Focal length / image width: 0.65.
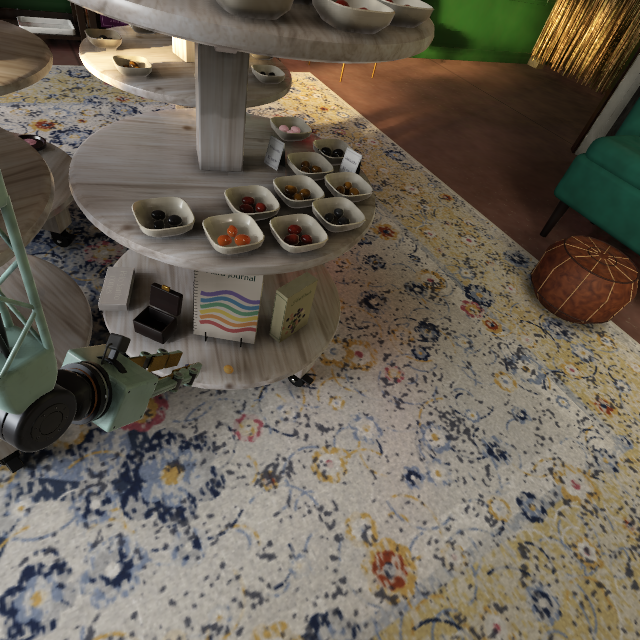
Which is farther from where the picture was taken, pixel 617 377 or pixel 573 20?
pixel 573 20

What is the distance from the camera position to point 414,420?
1135mm

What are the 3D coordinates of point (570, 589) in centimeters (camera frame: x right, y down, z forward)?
(54.3, 58.4, 91.5)

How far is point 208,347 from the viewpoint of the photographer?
3.134ft

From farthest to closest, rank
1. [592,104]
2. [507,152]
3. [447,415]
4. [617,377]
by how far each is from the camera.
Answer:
1. [592,104]
2. [507,152]
3. [617,377]
4. [447,415]

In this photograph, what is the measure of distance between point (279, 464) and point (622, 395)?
1129 mm

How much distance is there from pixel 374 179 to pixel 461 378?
45.45 inches

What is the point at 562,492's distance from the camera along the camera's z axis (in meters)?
1.07

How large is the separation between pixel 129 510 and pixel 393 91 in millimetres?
3083

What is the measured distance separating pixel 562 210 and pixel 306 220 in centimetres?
158.5

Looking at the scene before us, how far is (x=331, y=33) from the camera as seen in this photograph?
476 mm

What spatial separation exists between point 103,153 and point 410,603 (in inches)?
41.83

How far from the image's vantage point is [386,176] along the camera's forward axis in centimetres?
207.8

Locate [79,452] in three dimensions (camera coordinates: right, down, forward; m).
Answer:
(-0.521, 0.287, 0.914)

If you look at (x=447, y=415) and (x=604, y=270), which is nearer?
(x=447, y=415)

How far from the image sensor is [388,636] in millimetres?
795

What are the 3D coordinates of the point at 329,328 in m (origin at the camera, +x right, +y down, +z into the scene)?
(0.024, 0.021, 1.067)

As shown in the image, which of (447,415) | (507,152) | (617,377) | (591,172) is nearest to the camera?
(447,415)

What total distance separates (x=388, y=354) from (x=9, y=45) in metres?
1.28

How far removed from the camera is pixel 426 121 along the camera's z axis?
8.930 feet

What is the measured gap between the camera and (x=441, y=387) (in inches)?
48.48

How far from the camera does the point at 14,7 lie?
7.594 ft

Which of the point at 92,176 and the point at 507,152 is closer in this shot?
the point at 92,176
